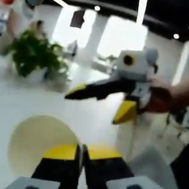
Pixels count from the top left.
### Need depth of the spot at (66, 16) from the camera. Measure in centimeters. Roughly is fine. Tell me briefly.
Approximately 502 cm.

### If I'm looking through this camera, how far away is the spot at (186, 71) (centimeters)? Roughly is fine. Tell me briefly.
398 cm or so.

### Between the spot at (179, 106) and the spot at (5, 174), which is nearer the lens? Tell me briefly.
The nearer one is the spot at (5, 174).

